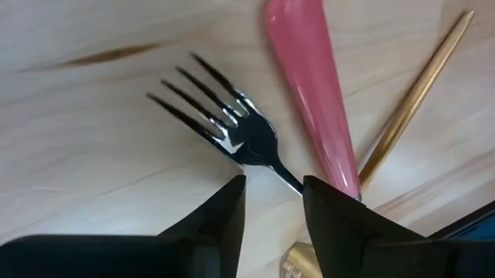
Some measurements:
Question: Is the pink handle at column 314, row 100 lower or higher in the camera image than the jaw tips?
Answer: In the camera image, the pink handle at column 314, row 100 appears higher than the jaw tips.

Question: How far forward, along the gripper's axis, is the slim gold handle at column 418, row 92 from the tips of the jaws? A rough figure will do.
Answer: Looking down the gripper's axis, the fingertips are behind the slim gold handle at column 418, row 92 by 1 centimeter.

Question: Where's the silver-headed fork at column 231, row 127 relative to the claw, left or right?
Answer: To reach the silver-headed fork at column 231, row 127, the hand has to go left.

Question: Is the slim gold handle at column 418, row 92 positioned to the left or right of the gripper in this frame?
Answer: To reach the slim gold handle at column 418, row 92, the hand has to go right.

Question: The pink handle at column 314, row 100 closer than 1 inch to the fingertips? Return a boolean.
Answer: False

